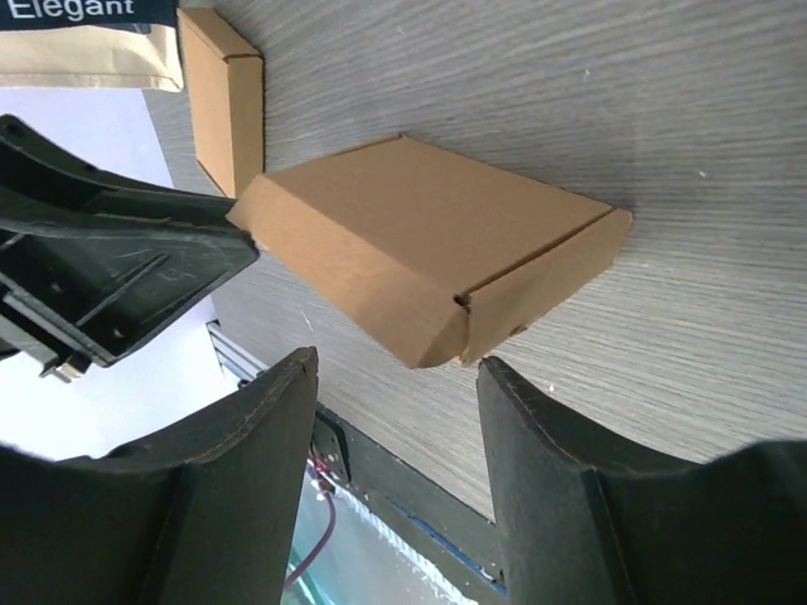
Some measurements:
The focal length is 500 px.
For alignment with the box at (444, 251), the direction of travel is right.
